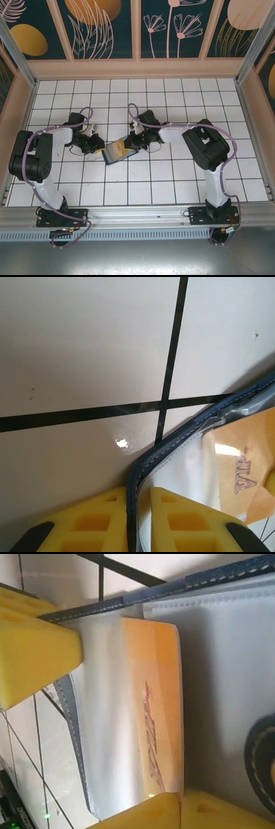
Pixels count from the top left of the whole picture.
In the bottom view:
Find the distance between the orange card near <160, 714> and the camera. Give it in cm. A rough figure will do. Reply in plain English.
The orange card near <160, 714> has a depth from the camera of 10 cm.

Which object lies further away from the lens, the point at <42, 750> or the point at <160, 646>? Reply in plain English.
Of the point at <42, 750> and the point at <160, 646>, the one farther from the camera is the point at <42, 750>.

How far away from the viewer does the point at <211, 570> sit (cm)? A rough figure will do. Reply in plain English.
From where the picture was taken, the point at <211, 570> is about 8 cm away.

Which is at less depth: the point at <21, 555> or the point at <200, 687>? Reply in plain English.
Checking the point at <21, 555> against the point at <200, 687>, the one with less depth is the point at <200, 687>.

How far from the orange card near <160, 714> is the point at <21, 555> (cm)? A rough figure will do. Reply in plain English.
Between the point at <21, 555> and the orange card near <160, 714>, the distance is 16 cm.

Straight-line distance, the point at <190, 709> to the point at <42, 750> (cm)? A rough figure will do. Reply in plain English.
distance from the point at <190, 709> to the point at <42, 750> is roughly 21 cm

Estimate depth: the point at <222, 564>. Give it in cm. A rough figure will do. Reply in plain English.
The camera sees the point at <222, 564> at a depth of 8 cm.

